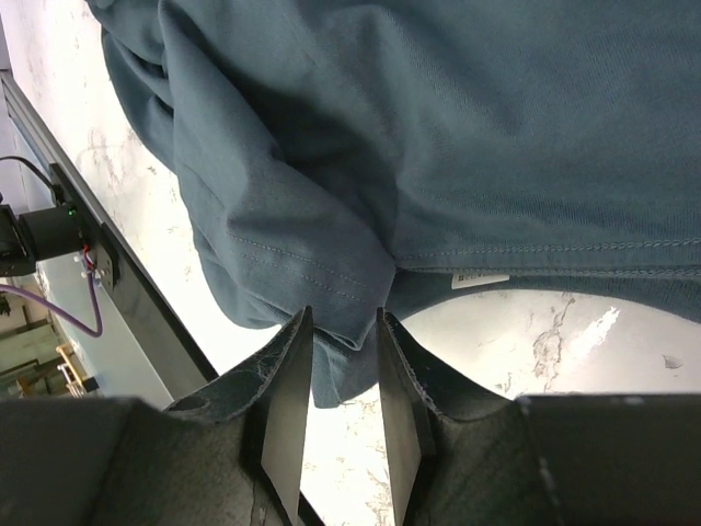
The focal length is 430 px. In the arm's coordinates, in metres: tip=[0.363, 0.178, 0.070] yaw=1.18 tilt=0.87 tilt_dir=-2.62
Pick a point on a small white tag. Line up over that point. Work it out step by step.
Small white tag: pixel (480, 279)
Spot straight below the gripper: (387, 299)
Error right in the picture ≈ 0.024 m
Error up in the picture ≈ 0.005 m
Picture right, in the arm's axes = (cos(yaw), sin(yaw)) = (cos(1.18), sin(1.18)) = (0.381, 0.925)
Picture up, in the arm's axes = (-sin(yaw), cos(yaw)) = (-0.925, 0.381)
Move = error right × picture right + error up × picture up = 0.024 × (0.381, 0.925) + 0.005 × (-0.925, 0.381) = (0.005, 0.024) m
Goal = tip + move = (0.363, 0.178) + (0.005, 0.024) = (0.368, 0.202) m
Length of the move = √(0.005² + 0.024²) = 0.025 m
Lined up before the move (within 0.02 m)? 0.025 ≥ 0.02, so no
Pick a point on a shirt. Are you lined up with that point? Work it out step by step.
Shirt: pixel (438, 132)
Spot straight below the gripper: (387, 299)
Error right in the picture ≈ 0.008 m
Error up in the picture ≈ 0.062 m
Picture right, in the arm's axes = (cos(yaw), sin(yaw)) = (cos(1.18), sin(1.18)) = (0.381, 0.925)
Picture up, in the arm's axes = (-sin(yaw), cos(yaw)) = (-0.925, 0.381)
Move = error right × picture right + error up × picture up = 0.008 × (0.381, 0.925) + 0.062 × (-0.925, 0.381) = (-0.054, 0.031) m
Goal = tip + move = (0.363, 0.178) + (-0.054, 0.031) = (0.309, 0.209) m
Length of the move = √((-0.054)² + 0.031²) = 0.062 m
Lined up (within 0.02 m)? 0.062 ≥ 0.02, so no
